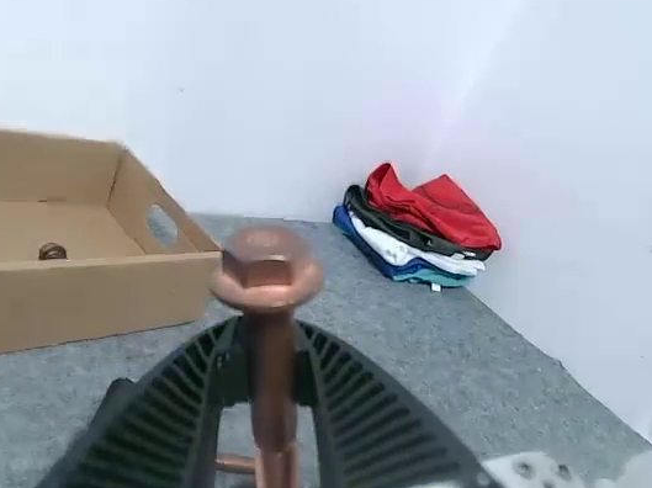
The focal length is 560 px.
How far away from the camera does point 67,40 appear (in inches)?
17.82

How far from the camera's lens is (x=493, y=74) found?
760mm

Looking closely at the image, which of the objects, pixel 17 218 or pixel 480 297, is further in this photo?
pixel 480 297

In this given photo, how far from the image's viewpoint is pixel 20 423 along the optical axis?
306 mm

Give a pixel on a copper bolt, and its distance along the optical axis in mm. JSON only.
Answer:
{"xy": [268, 300], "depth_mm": 98}

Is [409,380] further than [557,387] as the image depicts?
No

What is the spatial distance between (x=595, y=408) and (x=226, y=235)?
18.11 inches

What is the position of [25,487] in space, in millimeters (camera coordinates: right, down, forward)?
(-152, 123, 277)

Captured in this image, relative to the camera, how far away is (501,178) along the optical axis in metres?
0.754

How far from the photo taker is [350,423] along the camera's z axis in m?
0.095

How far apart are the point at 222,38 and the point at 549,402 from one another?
506 mm

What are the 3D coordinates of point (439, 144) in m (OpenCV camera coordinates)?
(0.166, -0.146, 0.824)

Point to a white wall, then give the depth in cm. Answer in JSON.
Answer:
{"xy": [279, 53], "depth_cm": 58.0}

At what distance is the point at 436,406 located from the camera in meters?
0.508

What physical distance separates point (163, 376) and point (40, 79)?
44.3cm

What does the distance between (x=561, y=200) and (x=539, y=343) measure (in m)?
0.181

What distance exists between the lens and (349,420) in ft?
0.314

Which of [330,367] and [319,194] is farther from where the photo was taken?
[319,194]

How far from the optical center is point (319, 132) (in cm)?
67.9
